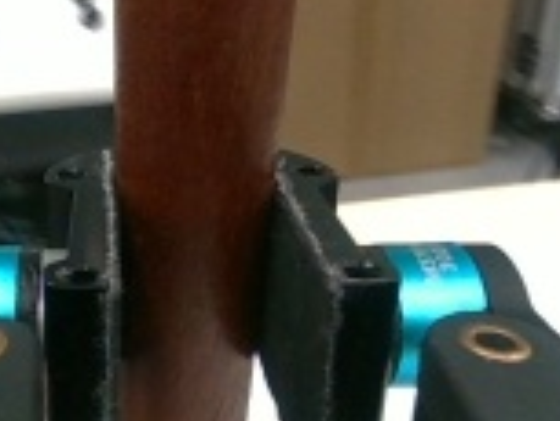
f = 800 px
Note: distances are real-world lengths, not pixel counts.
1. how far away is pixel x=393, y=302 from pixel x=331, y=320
about 0.6 centimeters
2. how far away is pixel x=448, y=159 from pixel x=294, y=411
about 213.3 centimeters
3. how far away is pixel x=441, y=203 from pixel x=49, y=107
about 54.2 centimeters
